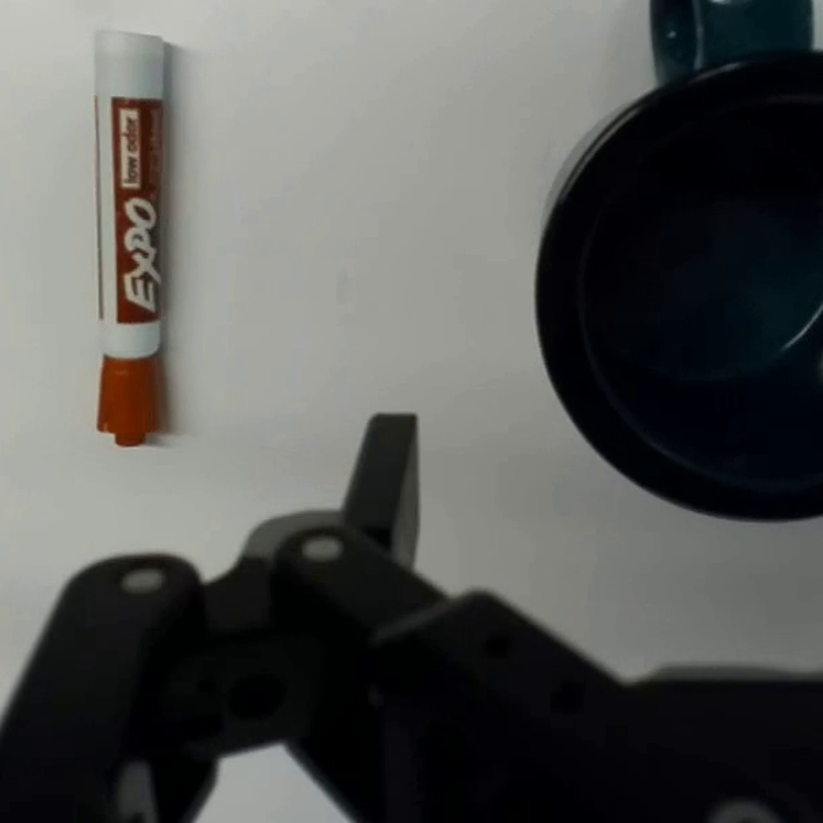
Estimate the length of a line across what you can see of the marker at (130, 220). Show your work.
Physical span ≈ 12.2 cm
Opposite edges: (130, 33), (130, 445)
Span in the image = 445 - 33 = 412 px
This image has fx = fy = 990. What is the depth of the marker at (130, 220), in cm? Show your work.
Distance = focal length × physical span / span in the image = 990 × 12.2 / 412 = 29.3 cm
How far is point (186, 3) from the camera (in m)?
0.286
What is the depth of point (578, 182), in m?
0.205
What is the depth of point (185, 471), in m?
0.318
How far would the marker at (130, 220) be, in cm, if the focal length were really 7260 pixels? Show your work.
Distance = focal length × physical span / span in the image = 7260 × 12.2 / 412 = 215.0 cm
